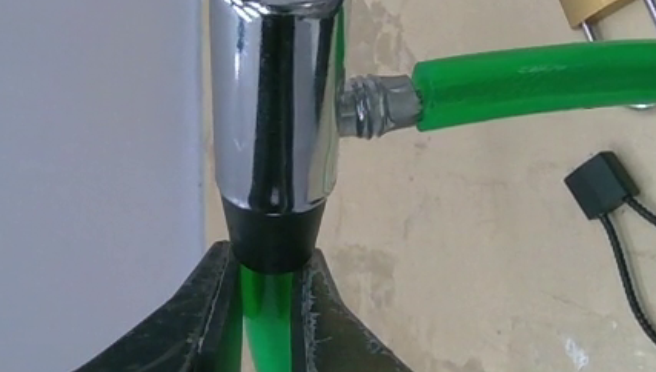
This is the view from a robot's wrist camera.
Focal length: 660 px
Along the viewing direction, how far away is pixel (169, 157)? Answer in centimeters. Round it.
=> 80 cm.
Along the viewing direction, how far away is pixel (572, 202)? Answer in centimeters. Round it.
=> 44 cm.
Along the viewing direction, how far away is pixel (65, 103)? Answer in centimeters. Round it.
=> 71 cm.
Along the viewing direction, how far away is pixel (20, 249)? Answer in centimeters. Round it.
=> 68 cm.
